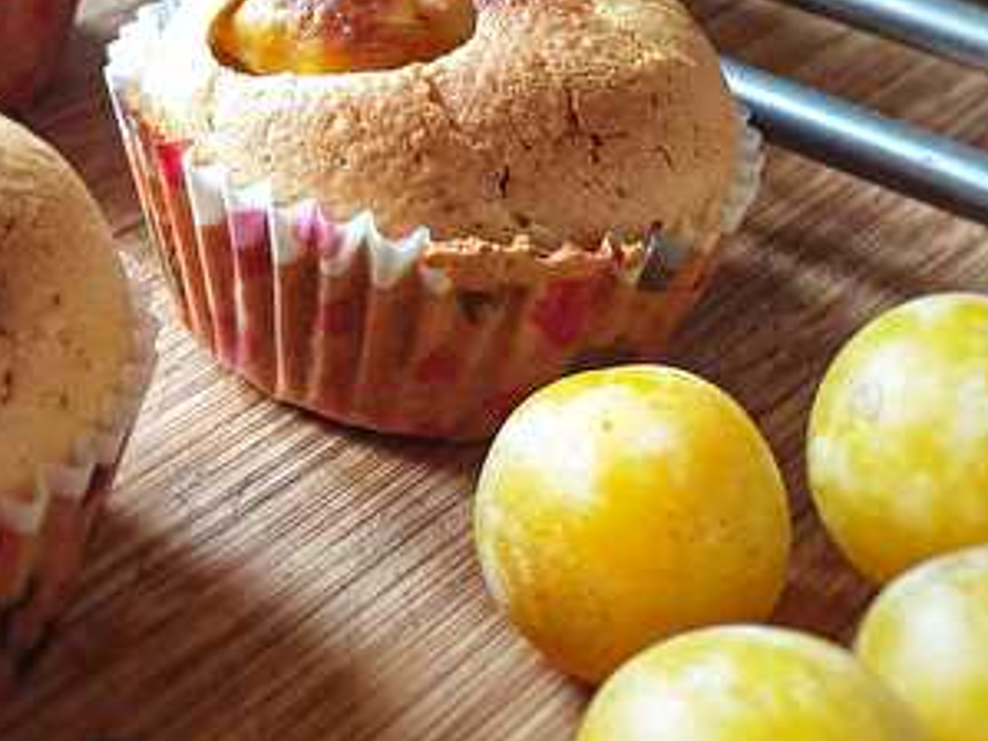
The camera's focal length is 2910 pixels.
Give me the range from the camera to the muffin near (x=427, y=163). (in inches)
The camera is 12in from the muffin near (x=427, y=163).
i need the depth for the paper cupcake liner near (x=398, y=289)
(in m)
Looks like 0.30m.
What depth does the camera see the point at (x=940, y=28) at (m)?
0.36m from the camera.
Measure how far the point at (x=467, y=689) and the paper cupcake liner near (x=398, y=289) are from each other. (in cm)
About 4cm apart.
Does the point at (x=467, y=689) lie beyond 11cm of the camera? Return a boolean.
true
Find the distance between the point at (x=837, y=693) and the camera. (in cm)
25cm, roughly.
